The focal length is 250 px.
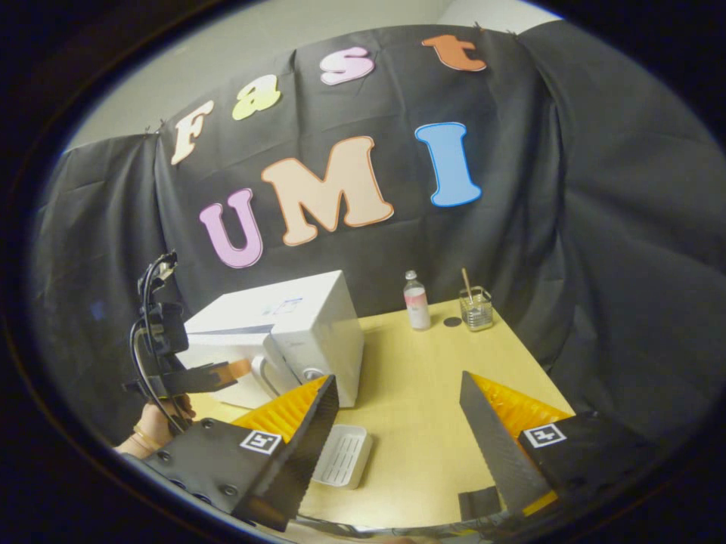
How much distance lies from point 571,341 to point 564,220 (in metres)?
0.545

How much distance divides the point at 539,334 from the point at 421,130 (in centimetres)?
92.4

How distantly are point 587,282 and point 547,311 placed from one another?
21.0cm

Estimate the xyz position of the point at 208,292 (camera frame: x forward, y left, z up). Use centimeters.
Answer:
(89.0, 68.1, -9.1)

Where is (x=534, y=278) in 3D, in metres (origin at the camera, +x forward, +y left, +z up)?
(0.698, -0.602, -0.022)

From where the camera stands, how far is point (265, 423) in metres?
0.081

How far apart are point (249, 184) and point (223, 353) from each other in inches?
23.86

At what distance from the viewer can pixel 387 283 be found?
76.8 cm

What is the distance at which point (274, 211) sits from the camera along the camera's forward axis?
0.726 metres

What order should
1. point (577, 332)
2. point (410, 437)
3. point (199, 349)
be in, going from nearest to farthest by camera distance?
point (410, 437) < point (199, 349) < point (577, 332)

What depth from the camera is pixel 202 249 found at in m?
0.821

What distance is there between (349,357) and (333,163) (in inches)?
23.40

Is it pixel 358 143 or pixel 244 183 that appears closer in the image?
pixel 358 143

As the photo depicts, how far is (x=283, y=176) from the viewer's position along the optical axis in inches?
26.53

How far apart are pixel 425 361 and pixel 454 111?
81.7 cm

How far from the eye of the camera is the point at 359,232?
718 millimetres

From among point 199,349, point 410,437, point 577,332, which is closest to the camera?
point 410,437

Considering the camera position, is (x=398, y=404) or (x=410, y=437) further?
(x=398, y=404)

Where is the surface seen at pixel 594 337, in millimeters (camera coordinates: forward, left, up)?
(524, -816, -265)

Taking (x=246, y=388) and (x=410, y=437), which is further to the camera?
(x=246, y=388)

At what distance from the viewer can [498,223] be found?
641 mm

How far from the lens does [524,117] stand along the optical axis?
487 millimetres

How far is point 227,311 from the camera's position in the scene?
522mm
